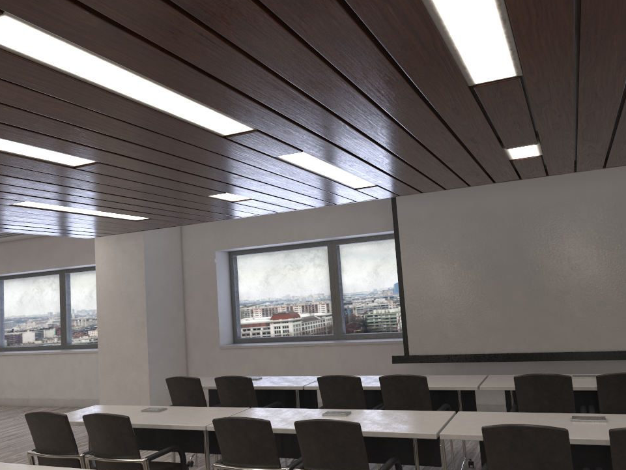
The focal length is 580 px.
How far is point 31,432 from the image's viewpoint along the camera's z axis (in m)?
3.96

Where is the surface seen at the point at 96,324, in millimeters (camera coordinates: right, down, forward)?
(-3794, 1573, 10120)

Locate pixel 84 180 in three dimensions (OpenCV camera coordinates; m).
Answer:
(-1.55, -0.37, 3.93)

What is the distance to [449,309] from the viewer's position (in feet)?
21.6

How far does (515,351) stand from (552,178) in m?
1.92

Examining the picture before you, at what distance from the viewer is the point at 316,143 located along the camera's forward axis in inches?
133

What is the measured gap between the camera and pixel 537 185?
6291 mm

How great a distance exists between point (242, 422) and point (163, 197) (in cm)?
223

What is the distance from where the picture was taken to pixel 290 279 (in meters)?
8.62

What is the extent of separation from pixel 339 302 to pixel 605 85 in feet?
19.2

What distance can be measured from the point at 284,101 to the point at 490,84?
0.93 meters

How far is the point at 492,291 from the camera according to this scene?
6.41m

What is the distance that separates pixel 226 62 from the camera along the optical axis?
7.05ft

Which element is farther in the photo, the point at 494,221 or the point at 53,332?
the point at 53,332

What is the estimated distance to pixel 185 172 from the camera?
12.9 ft

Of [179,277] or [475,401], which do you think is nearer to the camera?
[475,401]

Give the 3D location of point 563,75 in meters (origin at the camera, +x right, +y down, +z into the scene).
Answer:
(1.09, -0.70, 2.52)

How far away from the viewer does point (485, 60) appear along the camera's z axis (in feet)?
7.64

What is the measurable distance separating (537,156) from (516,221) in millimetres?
2275

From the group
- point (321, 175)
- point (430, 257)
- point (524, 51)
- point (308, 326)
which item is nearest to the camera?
point (524, 51)

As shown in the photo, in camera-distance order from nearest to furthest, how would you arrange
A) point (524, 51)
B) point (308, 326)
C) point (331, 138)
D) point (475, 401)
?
point (524, 51) → point (331, 138) → point (475, 401) → point (308, 326)

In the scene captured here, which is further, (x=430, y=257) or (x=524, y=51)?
(x=430, y=257)

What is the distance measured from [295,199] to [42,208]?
2.18m
